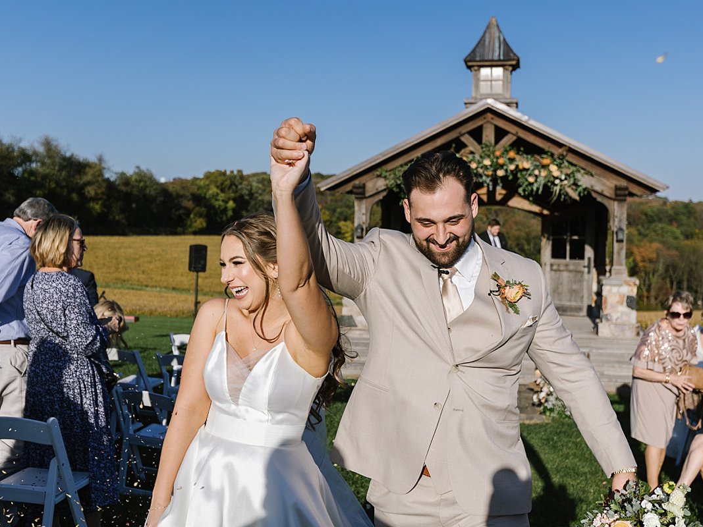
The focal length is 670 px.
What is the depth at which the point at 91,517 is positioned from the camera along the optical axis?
4.54 meters

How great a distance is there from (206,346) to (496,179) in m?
13.1

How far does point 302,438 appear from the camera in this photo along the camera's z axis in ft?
9.60

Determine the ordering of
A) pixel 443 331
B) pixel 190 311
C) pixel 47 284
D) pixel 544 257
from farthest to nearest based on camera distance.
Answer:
1. pixel 190 311
2. pixel 544 257
3. pixel 47 284
4. pixel 443 331

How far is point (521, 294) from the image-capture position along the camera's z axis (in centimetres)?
252

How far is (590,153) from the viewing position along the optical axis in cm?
1291

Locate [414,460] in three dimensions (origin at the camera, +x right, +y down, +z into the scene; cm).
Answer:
(23, 71, 242)

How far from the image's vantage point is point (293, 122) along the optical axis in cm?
168

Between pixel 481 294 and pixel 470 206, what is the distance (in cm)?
35

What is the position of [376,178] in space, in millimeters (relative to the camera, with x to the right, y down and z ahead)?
(522, -1778, 13985)

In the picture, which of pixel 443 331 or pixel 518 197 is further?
pixel 518 197

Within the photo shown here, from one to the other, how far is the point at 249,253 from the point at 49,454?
9.13 ft

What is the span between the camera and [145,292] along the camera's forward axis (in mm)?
33839

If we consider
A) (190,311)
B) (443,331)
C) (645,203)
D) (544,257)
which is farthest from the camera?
(645,203)

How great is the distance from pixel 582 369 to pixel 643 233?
153 ft

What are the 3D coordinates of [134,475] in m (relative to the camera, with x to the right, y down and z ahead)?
(-1.95, 1.91, 6.08)

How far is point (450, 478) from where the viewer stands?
241 centimetres

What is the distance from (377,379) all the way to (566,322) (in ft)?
43.1

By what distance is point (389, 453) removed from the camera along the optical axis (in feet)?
8.07

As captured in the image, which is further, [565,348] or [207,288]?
[207,288]

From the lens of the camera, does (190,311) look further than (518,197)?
Yes

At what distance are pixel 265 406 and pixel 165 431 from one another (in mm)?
3553

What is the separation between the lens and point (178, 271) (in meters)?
43.3
